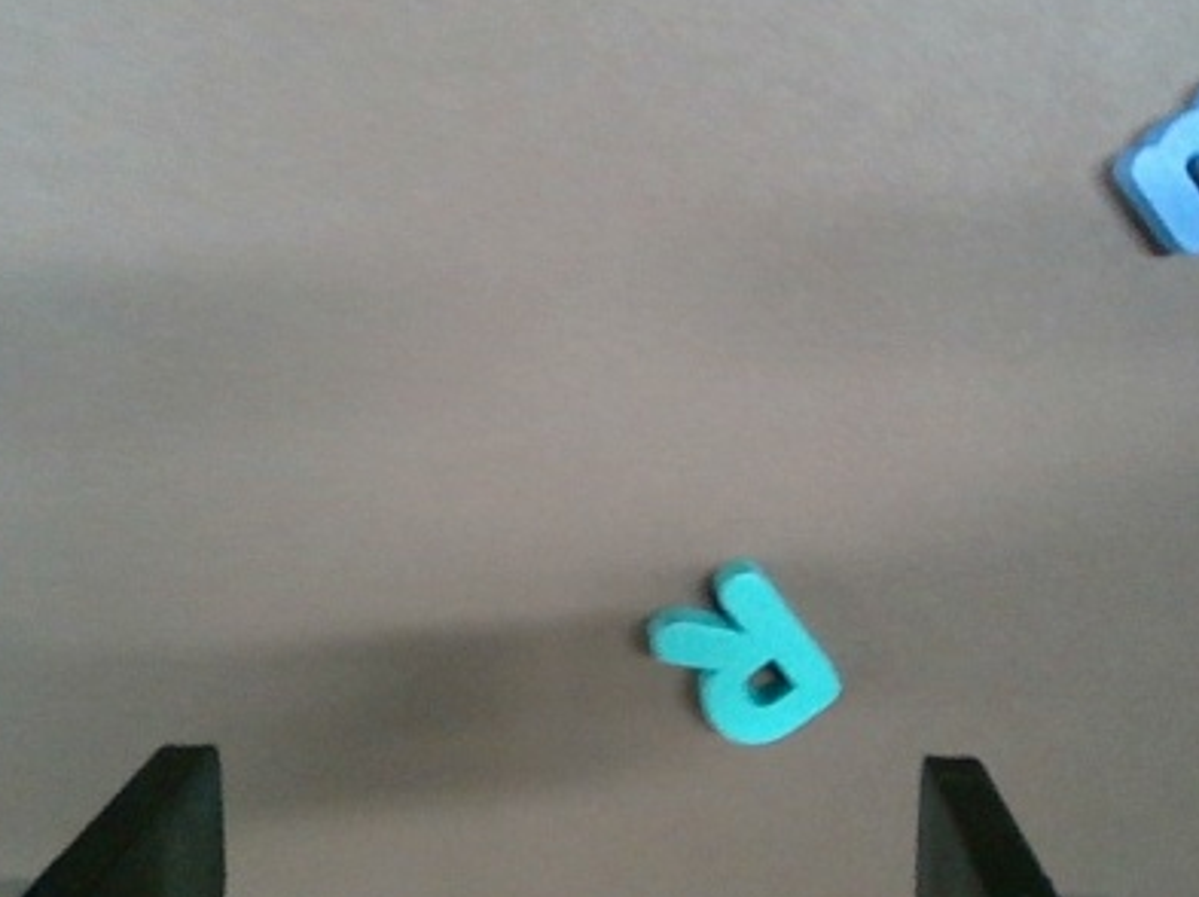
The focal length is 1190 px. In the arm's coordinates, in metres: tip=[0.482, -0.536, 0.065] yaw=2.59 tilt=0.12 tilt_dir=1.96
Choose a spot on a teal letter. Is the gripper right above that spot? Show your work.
Teal letter: pixel (752, 657)
Going straight down, the gripper lands at: (560, 619)
Error right in the picture ≈ 0.037 m
Error up in the picture ≈ -0.007 m
Picture right, in the arm's axes = (cos(yaw), sin(yaw)) = (cos(2.59), sin(2.59)) = (-0.852, 0.524)
Picture up, in the arm's axes = (-sin(yaw), cos(yaw)) = (-0.524, -0.852)
Move = error right × picture right + error up × picture up = 0.037 × (-0.852, 0.524) + (-0.007) × (-0.524, -0.852) = (-0.028, 0.025) m
Goal = tip + move = (0.482, -0.536) + (-0.028, 0.025) = (0.454, -0.511) m
Distance to move = √((-0.028)² + 0.025²) = 0.038 m
Lined up (within 0.02 m)? 0.038 ≥ 0.02, so no
